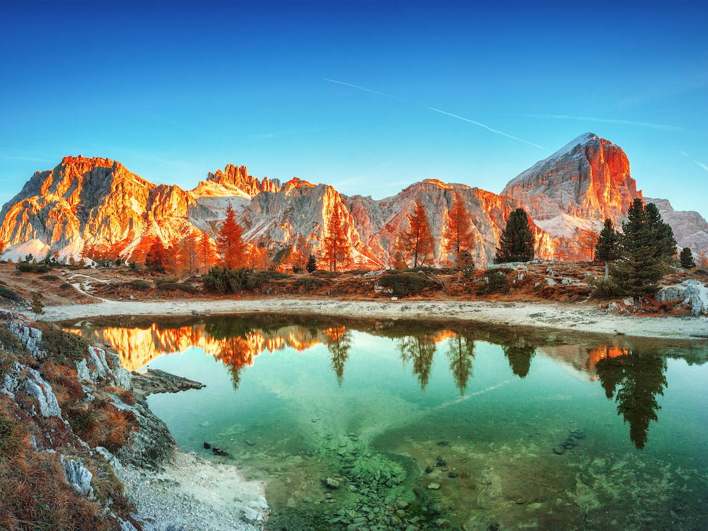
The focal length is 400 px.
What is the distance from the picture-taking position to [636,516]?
7.80 meters

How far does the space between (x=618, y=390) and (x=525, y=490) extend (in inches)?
339

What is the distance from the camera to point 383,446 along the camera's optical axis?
1075 centimetres

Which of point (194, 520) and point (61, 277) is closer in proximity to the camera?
point (194, 520)

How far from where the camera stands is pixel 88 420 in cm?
820

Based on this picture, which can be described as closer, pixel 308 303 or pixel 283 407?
pixel 283 407

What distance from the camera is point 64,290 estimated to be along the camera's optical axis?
4286 centimetres

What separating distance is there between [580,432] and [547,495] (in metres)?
3.80

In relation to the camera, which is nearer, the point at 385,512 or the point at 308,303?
the point at 385,512

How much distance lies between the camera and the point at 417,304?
37576mm

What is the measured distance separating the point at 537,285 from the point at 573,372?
21.4 meters

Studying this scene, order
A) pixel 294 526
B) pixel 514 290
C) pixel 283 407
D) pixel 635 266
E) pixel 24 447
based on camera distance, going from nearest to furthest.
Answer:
pixel 24 447 < pixel 294 526 < pixel 283 407 < pixel 635 266 < pixel 514 290

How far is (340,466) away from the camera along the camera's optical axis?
9.67 m

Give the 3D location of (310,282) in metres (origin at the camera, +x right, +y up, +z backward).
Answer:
(-5.38, -2.11, -46.83)

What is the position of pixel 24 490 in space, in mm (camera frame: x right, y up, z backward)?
(-4532, -3105, -5067)

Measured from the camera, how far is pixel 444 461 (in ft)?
32.6

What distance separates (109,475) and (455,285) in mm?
38321

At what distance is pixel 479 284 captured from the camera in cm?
4081

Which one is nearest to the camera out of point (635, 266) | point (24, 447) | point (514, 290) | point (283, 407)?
point (24, 447)

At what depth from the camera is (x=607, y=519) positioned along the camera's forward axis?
25.2 ft

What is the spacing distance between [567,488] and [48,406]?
10876 mm

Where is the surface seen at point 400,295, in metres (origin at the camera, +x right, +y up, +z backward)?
(4.67, -3.16, -41.77)

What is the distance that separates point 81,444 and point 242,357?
1363 cm
